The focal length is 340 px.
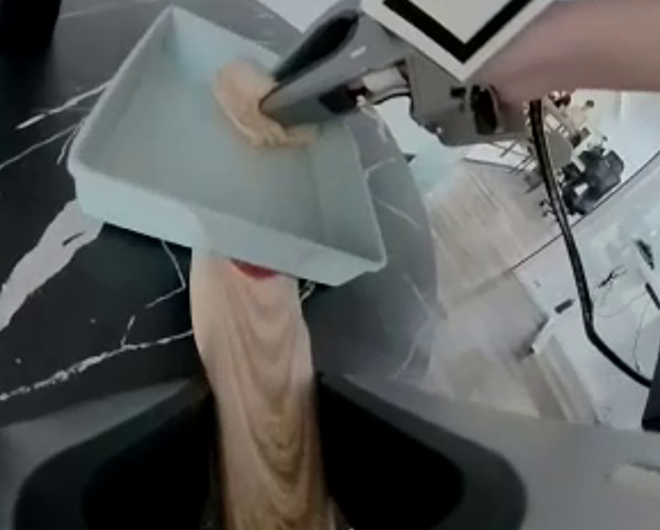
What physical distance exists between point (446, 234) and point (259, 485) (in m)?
2.402

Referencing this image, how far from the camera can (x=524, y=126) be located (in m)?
0.214

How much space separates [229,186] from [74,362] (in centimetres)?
13.1

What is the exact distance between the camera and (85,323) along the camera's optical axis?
0.113 metres

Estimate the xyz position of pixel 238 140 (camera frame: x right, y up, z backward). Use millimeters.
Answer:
(-62, 86, -222)

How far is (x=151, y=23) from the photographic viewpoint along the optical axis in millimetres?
243

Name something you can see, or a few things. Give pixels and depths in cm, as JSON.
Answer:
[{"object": "pale blue square pan", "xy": [197, 161], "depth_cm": 19.1}]

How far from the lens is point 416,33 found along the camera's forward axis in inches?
5.26

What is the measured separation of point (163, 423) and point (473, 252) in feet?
8.499

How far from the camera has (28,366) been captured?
92 mm

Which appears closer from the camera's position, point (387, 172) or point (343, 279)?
point (343, 279)

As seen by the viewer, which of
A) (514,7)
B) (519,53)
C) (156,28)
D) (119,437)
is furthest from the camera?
(156,28)

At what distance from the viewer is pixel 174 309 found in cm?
13.9

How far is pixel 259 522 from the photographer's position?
0.243 feet

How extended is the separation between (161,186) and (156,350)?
0.090 metres

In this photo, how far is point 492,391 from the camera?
68.25 inches

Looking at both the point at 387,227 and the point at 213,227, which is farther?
the point at 387,227

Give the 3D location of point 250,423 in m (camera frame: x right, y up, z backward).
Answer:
(-0.020, -0.042, -0.087)
